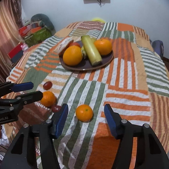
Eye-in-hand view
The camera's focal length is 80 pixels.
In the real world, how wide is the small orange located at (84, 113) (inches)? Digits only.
1.4

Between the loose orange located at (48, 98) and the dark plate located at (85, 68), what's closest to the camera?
loose orange

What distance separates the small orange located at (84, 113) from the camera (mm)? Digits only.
140

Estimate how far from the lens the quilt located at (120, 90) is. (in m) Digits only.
0.186

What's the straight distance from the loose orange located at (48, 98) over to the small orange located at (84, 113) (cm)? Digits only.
8.5

